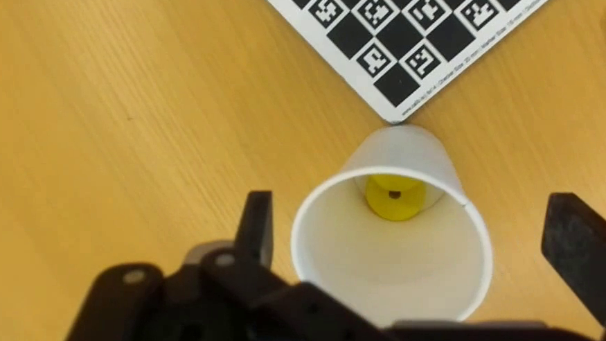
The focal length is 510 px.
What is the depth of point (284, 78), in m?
0.322
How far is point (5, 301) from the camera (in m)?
0.448
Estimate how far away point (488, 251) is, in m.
0.213
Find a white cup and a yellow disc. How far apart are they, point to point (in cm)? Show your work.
White cup: at (406, 270), depth ≈ 26.4 cm
Yellow disc: at (397, 204), depth ≈ 30.8 cm
Difference across the image ≈ 2.9 cm
Depth difference = 30.8 - 26.4 = 4.4 cm
Distance = √(difference across the image² + depth difference²) = √(2.9² + 4.4²) = 5.3 cm
